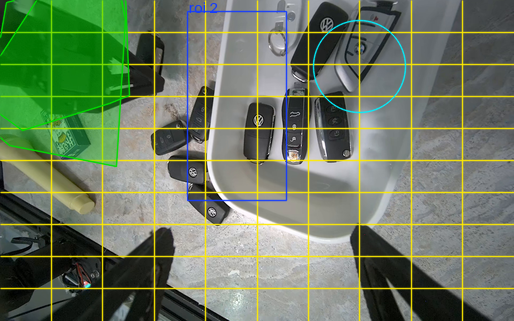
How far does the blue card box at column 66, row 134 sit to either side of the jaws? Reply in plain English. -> It's 336 mm left.
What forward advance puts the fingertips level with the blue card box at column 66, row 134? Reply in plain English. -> 232 mm more.
